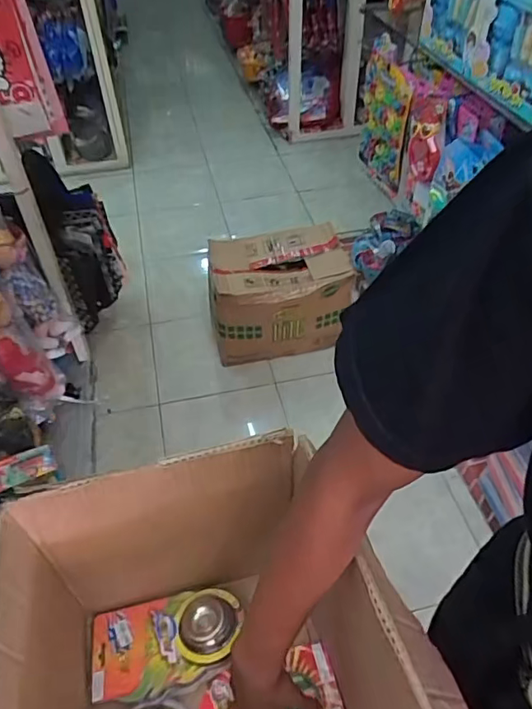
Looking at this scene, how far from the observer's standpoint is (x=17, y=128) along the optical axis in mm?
1277

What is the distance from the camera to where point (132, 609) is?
2.226 feet

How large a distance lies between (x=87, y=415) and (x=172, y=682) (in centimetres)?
111.7

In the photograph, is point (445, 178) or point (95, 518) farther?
point (445, 178)

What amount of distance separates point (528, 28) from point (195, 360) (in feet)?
4.142

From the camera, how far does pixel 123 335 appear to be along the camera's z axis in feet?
6.167

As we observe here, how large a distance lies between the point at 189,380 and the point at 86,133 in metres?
1.518

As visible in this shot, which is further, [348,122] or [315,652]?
[348,122]

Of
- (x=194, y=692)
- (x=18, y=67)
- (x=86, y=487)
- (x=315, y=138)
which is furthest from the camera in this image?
(x=315, y=138)

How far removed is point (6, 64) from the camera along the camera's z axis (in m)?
1.223

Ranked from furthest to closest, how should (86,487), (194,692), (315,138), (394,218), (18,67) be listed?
(315,138)
(394,218)
(18,67)
(194,692)
(86,487)

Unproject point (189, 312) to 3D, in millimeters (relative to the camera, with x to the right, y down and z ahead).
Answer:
(-285, -154, 1975)

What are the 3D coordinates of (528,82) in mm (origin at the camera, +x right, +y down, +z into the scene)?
(509, -528, 1036)

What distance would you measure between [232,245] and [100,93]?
1.421 meters

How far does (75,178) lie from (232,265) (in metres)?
1.340

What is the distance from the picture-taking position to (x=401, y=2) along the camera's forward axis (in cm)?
147.8

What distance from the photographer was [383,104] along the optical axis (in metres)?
1.566

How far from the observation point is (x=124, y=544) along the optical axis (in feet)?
1.886

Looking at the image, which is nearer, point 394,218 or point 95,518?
point 95,518

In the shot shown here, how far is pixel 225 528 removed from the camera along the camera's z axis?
61.1cm

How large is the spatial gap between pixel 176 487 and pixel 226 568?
0.726 feet

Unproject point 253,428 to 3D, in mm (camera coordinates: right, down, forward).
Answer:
(-41, 237, 1714)

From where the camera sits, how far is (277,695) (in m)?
0.519
